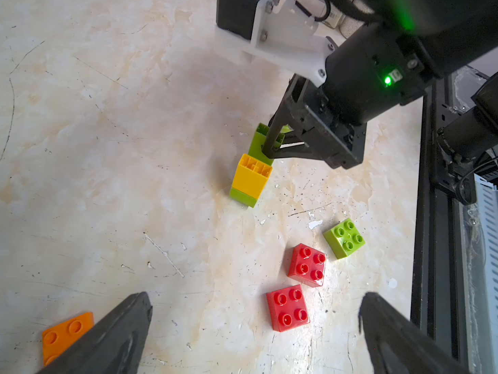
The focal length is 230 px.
### Going by the picture from the wrist, should the gripper shift up or shift down to point at the orange brick?
In image space, the end effector points at the orange brick after moving down.

### What's the distance from my viewpoint to the orange brick?
The depth at the orange brick is 17.8 centimeters.

### how much left or right till im lined up with the orange brick
The sideways correction needed to align the end effector with the orange brick is 14.7 centimeters to the left.

### Quick one: depth of the part-built giraffe?
From where the picture was taken, the part-built giraffe is about 22.7 centimeters away.

